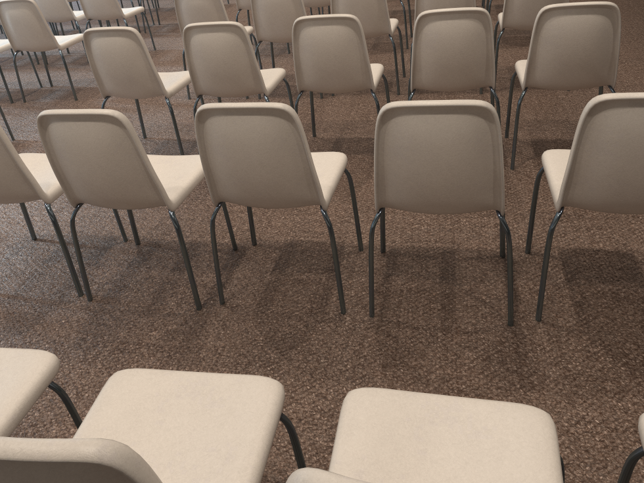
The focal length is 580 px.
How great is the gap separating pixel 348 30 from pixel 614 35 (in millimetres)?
1259

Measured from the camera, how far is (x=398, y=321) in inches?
87.9

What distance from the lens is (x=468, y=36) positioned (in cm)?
269

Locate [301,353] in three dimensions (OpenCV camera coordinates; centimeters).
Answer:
(-7, 39, 215)

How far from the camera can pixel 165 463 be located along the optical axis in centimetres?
130

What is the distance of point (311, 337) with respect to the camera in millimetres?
2210

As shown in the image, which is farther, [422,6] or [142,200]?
[422,6]

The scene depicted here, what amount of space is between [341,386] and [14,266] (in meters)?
1.76

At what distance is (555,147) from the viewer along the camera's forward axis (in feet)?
10.7

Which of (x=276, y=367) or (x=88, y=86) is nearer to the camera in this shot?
(x=276, y=367)

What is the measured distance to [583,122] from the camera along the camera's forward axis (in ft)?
5.45

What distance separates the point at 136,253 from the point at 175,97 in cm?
227

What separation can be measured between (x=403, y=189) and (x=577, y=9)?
141cm

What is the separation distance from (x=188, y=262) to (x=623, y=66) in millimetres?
3715

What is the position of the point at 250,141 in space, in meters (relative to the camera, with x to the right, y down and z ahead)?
(-0.23, -0.33, 1.87)

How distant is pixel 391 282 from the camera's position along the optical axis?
2425 mm

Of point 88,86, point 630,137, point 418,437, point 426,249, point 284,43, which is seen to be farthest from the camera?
point 284,43

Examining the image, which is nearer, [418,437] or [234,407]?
[418,437]

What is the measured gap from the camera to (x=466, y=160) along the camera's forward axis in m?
1.76

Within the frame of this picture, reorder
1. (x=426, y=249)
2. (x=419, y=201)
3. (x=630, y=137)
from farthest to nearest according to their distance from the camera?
(x=426, y=249) → (x=419, y=201) → (x=630, y=137)

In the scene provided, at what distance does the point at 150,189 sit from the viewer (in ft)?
6.96

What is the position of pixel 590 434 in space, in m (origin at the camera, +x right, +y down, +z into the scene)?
(0.78, 0.55, 1.78)

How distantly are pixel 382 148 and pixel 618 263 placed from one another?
1.21 metres
